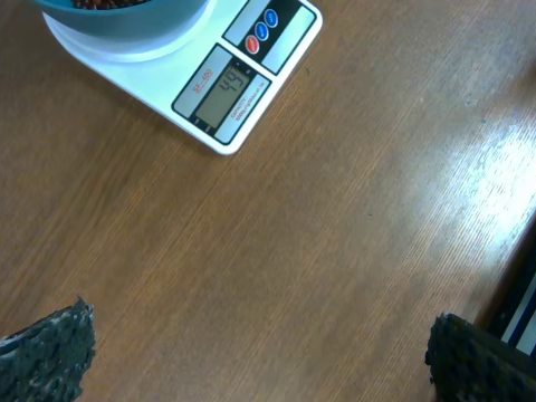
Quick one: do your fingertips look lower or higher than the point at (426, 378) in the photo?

Higher.

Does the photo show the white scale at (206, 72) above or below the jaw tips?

Above.

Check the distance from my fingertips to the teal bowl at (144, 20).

22.3 centimeters.

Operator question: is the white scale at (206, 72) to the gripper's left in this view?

Yes.

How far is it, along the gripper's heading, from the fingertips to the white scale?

24.2 centimeters.

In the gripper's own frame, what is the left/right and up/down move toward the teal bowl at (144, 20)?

8.0 centimeters left, then 7.5 centimeters up.

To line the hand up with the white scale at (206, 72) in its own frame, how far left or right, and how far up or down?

5.0 centimeters left, then 3.7 centimeters up.

